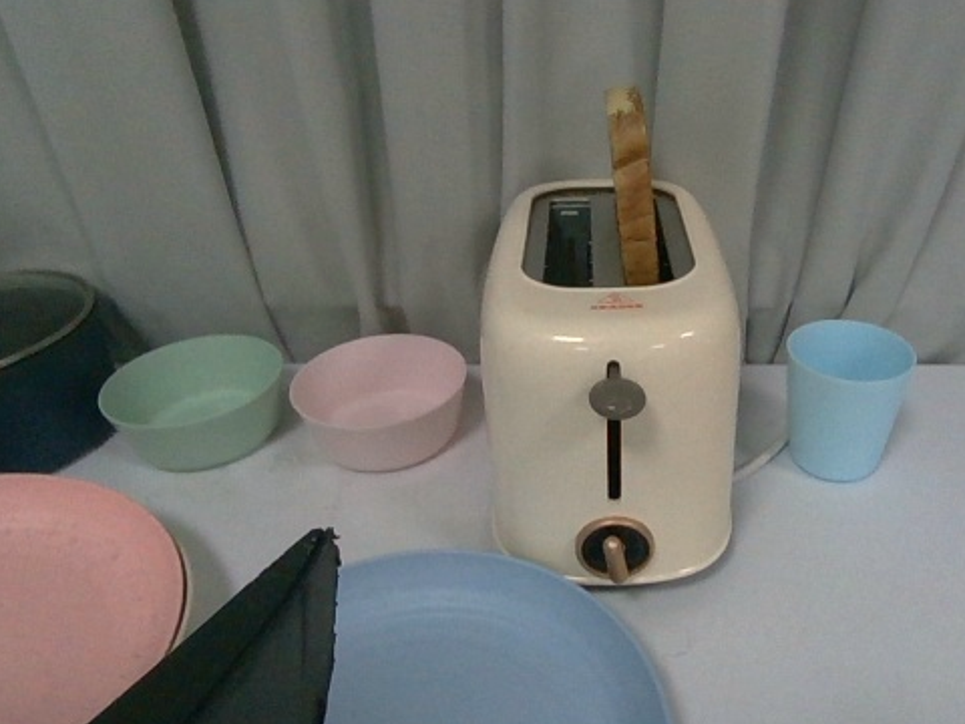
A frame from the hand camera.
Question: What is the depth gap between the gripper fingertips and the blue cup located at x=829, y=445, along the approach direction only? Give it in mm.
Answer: 322 mm.

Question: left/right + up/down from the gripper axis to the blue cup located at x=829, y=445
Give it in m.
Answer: 0.151 m right; 0.225 m down.

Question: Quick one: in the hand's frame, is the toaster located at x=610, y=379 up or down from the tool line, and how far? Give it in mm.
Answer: 117 mm down.

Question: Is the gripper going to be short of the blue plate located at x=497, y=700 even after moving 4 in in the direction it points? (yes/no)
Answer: Yes.

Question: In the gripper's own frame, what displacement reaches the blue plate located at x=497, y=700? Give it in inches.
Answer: 1.6 in left; 10.1 in down; 6.5 in forward.

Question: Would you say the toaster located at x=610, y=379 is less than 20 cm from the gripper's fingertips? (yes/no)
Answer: No.

